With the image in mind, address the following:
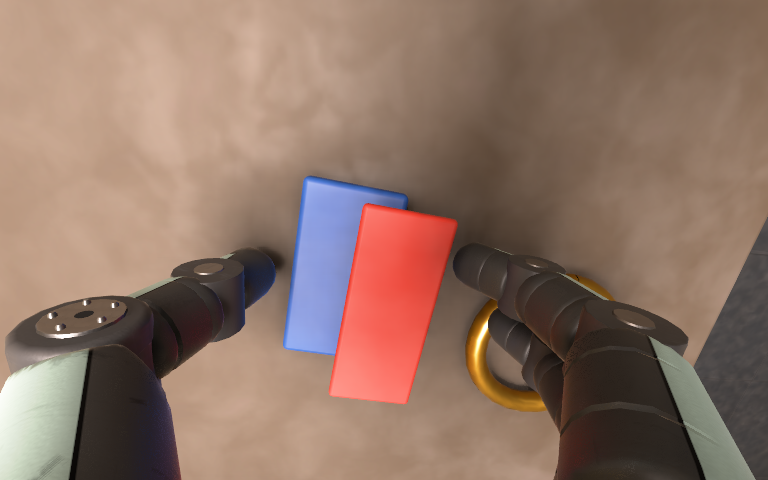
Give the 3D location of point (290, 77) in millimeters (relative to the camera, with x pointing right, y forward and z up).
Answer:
(-40, 137, 70)

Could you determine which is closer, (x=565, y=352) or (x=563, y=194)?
(x=565, y=352)

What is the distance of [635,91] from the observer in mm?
147

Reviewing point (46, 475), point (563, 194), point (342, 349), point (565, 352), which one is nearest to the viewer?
point (46, 475)

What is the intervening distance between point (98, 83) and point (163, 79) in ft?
0.088

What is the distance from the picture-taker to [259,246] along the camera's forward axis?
0.525 ft

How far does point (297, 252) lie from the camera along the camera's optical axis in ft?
0.505

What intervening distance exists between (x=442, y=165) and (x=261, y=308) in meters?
0.120

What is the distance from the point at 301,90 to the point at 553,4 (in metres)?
0.113

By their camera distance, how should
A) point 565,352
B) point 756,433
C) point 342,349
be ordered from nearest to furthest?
point 565,352
point 342,349
point 756,433

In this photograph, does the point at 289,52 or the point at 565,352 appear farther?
the point at 289,52

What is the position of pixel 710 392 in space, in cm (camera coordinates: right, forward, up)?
(137.1, 133.3, -64.0)

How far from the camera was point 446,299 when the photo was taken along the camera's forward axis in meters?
0.176

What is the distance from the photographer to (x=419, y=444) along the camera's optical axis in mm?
208

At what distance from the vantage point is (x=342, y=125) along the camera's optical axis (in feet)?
0.473

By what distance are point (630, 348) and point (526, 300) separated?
1.67 inches

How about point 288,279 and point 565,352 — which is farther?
point 288,279

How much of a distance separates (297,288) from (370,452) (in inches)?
5.10

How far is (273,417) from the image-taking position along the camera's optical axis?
7.66 inches

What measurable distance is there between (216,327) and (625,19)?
8.15 inches

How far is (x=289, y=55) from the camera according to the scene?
0.134m

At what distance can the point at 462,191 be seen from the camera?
0.157 meters

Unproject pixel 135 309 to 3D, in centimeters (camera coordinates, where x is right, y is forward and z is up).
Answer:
(-6.7, 8.5, -1.9)
